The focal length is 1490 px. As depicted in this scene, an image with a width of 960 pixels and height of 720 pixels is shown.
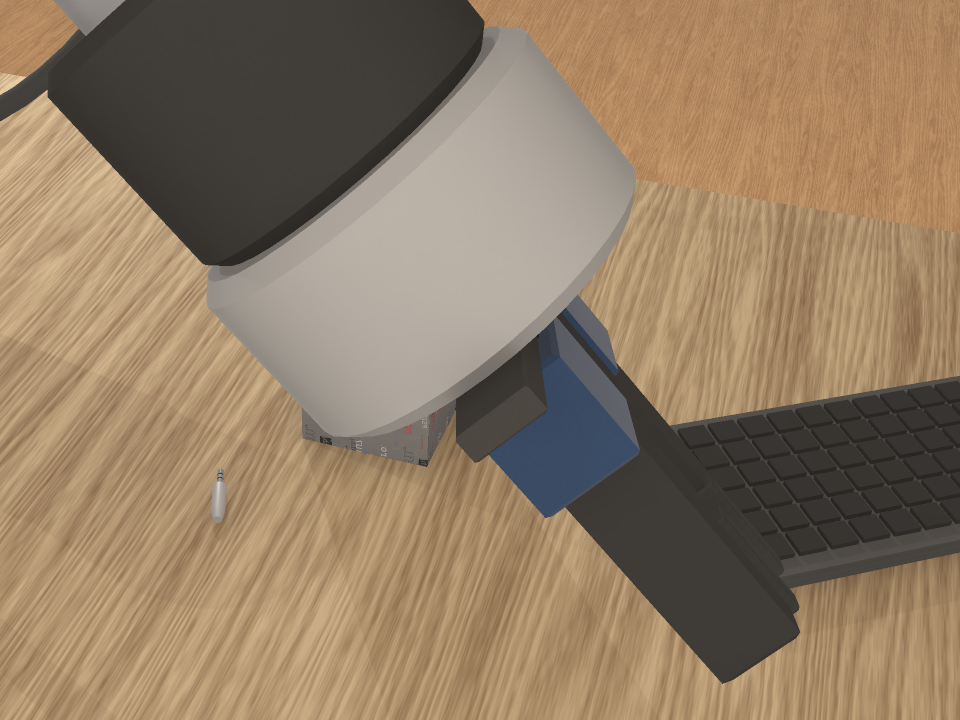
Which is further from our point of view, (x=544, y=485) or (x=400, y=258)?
(x=544, y=485)

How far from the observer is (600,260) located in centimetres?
26.5

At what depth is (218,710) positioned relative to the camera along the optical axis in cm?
68.7

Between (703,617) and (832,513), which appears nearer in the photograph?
(703,617)

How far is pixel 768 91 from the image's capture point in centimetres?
316.2

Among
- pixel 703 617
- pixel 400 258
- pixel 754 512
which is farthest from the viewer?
pixel 754 512

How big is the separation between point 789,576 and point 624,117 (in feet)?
7.69

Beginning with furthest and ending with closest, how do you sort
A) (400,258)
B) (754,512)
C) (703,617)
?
(754,512) → (703,617) → (400,258)

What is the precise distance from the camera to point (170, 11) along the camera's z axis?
239 mm

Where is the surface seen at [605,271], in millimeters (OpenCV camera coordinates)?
(86, -60, 1016)

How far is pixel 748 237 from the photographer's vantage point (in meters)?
1.06

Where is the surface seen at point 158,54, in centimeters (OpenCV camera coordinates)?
(-5.2, -5.0, 24.2)

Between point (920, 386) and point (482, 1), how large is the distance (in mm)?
2730

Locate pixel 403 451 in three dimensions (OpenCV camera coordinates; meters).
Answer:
(-0.043, 0.051, 0.834)

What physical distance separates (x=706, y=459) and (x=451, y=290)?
0.59m

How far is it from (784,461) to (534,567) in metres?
0.16

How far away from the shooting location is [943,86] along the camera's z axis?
10.598ft

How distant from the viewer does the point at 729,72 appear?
3.23m

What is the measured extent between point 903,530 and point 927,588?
0.107 feet

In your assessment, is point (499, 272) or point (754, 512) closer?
point (499, 272)

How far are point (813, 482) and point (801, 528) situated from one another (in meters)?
0.04

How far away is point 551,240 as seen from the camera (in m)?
0.26

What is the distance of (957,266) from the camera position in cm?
104.6
